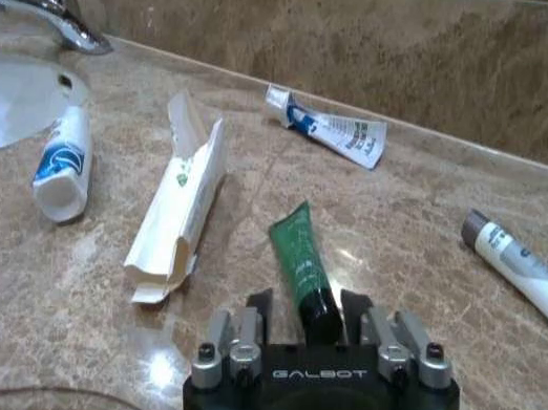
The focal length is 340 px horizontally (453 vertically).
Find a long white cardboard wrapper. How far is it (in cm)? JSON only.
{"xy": [160, 259], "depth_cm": 23.7}
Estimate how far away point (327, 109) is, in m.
0.455
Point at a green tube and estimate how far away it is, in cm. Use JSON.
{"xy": [291, 233], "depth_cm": 25.2}
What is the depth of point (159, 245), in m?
0.242
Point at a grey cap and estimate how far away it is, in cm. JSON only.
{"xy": [475, 220], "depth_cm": 26.9}
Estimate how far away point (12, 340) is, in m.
0.209
